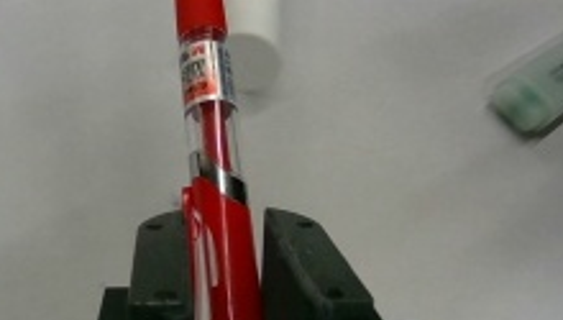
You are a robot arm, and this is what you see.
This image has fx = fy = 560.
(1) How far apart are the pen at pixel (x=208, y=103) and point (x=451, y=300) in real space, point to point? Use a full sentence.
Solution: As the crow flies, the pen at pixel (x=208, y=103) to point (x=451, y=300) is 0.128 m.
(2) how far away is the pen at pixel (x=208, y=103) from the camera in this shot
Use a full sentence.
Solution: From the lens, the pen at pixel (x=208, y=103) is about 0.101 m away.
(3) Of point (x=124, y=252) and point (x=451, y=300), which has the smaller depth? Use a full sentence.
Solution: From the camera's viewpoint, the closer of point (x=124, y=252) and point (x=451, y=300) is point (x=124, y=252).
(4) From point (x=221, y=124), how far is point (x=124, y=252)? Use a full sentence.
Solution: The distance of point (x=221, y=124) from point (x=124, y=252) is about 0.078 m.
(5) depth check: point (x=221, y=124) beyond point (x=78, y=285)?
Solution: no
